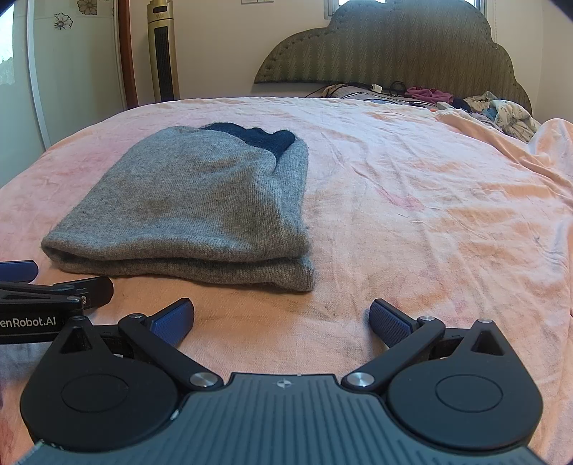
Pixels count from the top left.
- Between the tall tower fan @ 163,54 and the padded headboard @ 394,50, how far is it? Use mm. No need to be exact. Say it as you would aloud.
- one thousand one hundred eighty millimetres
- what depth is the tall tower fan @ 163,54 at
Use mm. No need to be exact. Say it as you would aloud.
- nine hundred nine millimetres
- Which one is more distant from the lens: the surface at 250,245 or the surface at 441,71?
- the surface at 441,71
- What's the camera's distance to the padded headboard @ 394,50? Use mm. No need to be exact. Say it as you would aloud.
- one thousand eighty-two millimetres
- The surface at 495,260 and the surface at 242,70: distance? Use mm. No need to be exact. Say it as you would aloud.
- one thousand four hundred twelve millimetres
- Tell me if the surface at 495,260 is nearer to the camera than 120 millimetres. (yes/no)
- no
